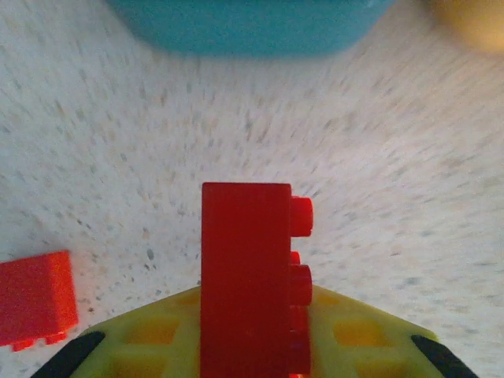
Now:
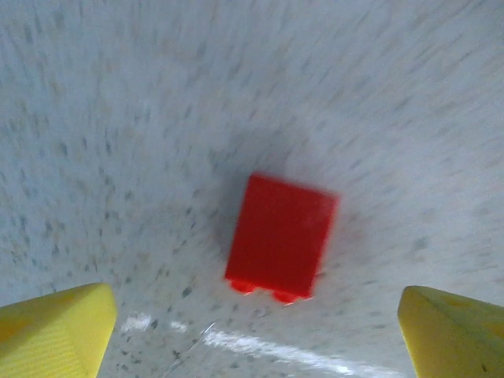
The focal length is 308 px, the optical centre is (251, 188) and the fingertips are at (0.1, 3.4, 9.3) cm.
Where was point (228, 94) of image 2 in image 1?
out of view
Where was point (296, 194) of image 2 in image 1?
[30, 262]
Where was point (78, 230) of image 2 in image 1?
out of view
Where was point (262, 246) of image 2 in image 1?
[15, 310]
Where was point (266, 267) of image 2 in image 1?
[24, 324]
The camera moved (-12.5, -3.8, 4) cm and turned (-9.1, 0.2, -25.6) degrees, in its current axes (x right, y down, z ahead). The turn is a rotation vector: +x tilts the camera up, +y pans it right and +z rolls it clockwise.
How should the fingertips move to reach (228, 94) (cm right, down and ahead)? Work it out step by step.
Match in image 1: out of view, so can't triangulate
Depth ~ 11.5 cm
Right of the camera = (x - centre x) * depth / focal length = (228 - 251) * 11.5 / 308 = -0.9 cm
Down from the camera = (y - centre y) * depth / focal length = (94 - 188) * 11.5 / 308 = -3.5 cm
From the fingertips = (right, down, depth) - fingertips = (-0.9, -3.5, 11.5) - (0.1, 3.4, 9.3) = (-1.0, -6.9, 2.2) cm
Between the fingers? no
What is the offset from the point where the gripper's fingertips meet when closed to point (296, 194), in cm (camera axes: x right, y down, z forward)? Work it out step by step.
Match in image 1: (30, 262)
Lens distortion: small
Without the rotation = (30, 262) rotated by (9.1, -0.2, 25.6) degrees = (29, 111)
Disparity in x = 29 - 296 = -267 px
Pixels from centre = 29 - 251 = -222 px
Depth = (focal length * move right - pixels from centre * move ahead) / disparity = (308 * (-12.5) - (-222) * 4) / (-267) = (-3850 - (-888)) / (-267) = -2962 / (-267) = 11.1 cm
Right of the camera = (x - centre x) * depth / focal length = (296 - 251) * 11.1 / 308 = 1.6 cm
Down from the camera = (y - centre y) * depth / focal length = (194 - 188) * 11.1 / 308 = 0.2 cm
From the fingertips = (right, down, depth) - fingertips = (1.6, 0.2, 11.1) - (0.1, 3.4, 9.3) = (1.5, -3.2, 1.8) cm
Between the fingers? no
